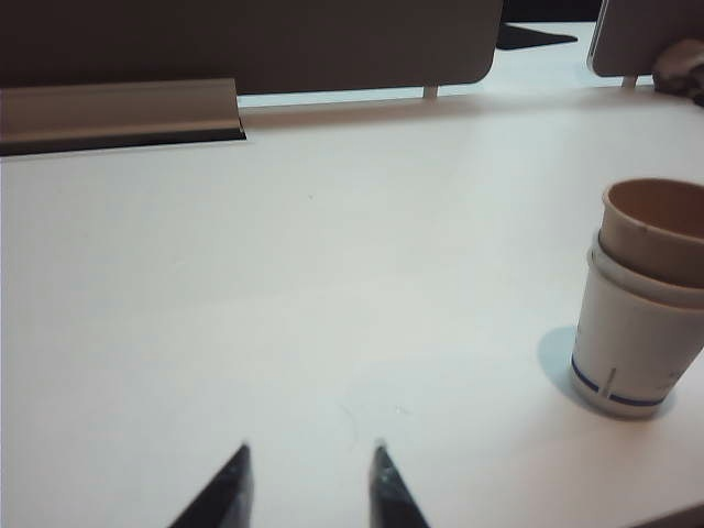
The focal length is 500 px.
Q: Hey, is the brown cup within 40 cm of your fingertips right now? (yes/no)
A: Yes.
